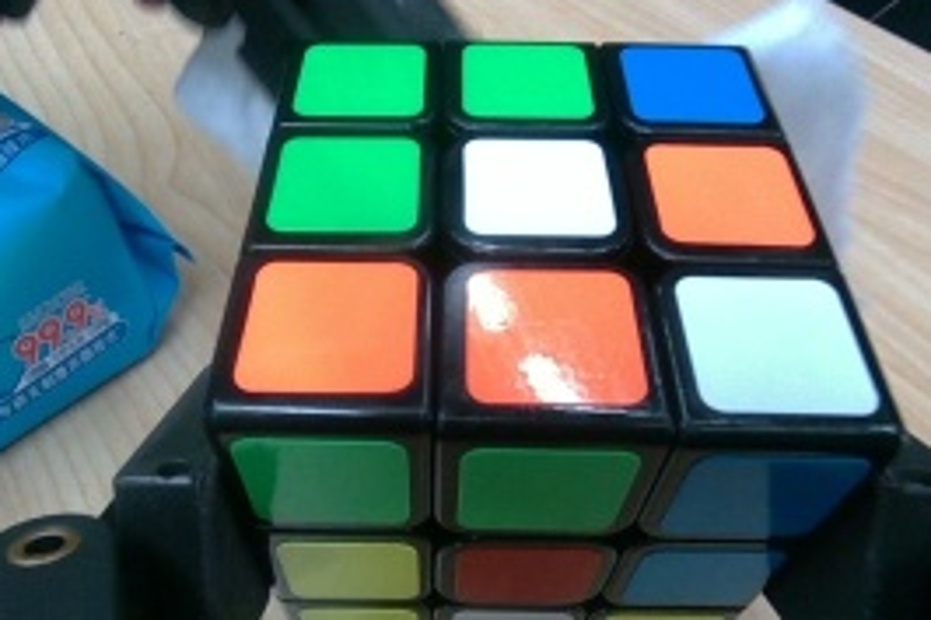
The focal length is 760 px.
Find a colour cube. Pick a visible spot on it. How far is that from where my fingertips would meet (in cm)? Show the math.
Where the fingertips would meet: at (489, 411), depth ≈ 11.2 cm
Colour cube: at (551, 411), depth ≈ 5.4 cm
Ahead = object depth - fingertip depth = 5.4 - 11.2 = -5.8 cm
Right of the fingertips ≈ 0.0 cm
Down from the fingertips ≈ -0.3 cm
Straight-line distance = √(ahead² + right² + down²) = √((-5.8)² + 0.0² + (-0.3)²) = 5.8 cm
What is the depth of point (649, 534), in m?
0.065
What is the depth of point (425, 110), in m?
0.076
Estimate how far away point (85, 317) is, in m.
0.192
